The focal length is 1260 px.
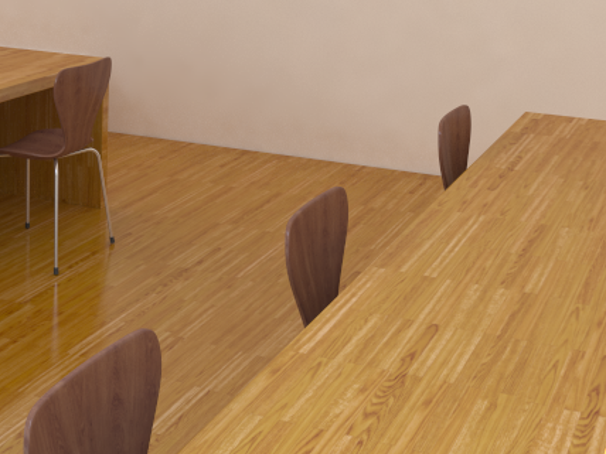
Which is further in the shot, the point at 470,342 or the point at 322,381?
the point at 470,342

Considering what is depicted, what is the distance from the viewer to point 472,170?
11.1 ft

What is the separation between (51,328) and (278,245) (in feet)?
3.84

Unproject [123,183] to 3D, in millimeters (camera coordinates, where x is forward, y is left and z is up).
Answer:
(5375, 773, 189)

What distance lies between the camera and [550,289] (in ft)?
8.12

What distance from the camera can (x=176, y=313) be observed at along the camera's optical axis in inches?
154

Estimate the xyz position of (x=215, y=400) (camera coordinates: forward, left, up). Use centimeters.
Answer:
(332, 23, -46)

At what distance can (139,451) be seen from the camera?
188 cm

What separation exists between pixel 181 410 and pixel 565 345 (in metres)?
1.32

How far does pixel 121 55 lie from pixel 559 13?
2.14 metres

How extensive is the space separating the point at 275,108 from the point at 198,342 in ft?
8.20

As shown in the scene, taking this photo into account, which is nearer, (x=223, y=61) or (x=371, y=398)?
(x=371, y=398)

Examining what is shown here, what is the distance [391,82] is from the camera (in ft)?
19.0

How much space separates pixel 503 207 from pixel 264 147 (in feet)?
10.3

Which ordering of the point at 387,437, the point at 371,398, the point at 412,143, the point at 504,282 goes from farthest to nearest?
1. the point at 412,143
2. the point at 504,282
3. the point at 371,398
4. the point at 387,437

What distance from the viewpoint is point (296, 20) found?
5866 mm

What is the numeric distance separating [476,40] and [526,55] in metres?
0.22

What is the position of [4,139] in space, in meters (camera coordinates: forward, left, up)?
(5.04, 1.22, 0.36)

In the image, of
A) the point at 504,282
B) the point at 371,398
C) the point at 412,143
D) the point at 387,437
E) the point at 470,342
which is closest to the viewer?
the point at 387,437

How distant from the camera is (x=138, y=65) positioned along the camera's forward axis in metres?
6.20

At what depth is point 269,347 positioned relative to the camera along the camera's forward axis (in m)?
3.70

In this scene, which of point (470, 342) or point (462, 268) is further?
point (462, 268)

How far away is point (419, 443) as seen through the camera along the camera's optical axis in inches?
70.7
